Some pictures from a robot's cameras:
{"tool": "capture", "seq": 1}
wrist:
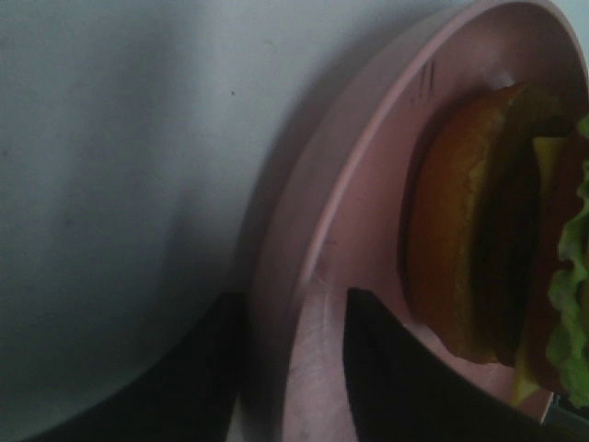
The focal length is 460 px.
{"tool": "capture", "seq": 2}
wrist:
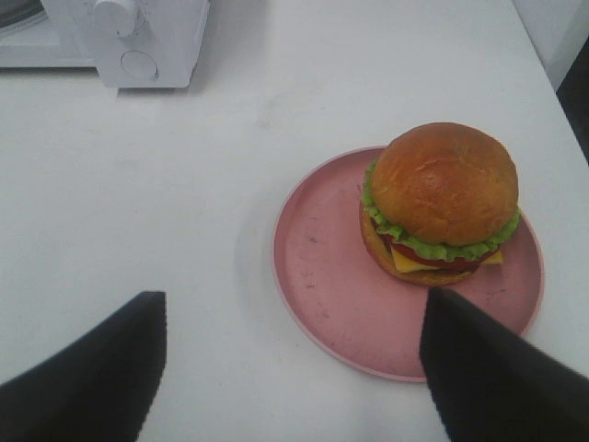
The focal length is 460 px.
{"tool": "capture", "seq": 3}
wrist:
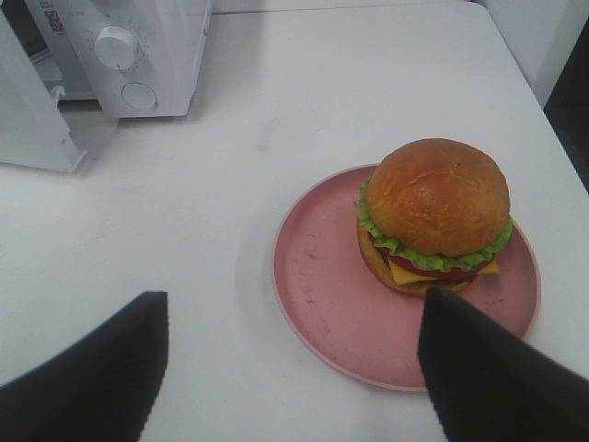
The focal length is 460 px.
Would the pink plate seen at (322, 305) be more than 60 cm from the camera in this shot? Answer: Nope
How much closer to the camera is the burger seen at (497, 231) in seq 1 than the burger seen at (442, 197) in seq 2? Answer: 16.8 cm
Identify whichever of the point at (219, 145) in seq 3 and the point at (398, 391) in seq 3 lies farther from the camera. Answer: The point at (219, 145) in seq 3
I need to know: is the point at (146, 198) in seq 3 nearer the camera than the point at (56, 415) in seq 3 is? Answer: Nope
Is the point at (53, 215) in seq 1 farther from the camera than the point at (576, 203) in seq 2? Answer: Nope
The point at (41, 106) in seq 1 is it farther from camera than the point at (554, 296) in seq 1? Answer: Nope
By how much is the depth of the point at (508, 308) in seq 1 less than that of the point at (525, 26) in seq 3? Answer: 43.0 cm
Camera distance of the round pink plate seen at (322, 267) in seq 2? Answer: Roughly 38.5 cm
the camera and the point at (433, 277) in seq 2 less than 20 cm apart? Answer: Nope
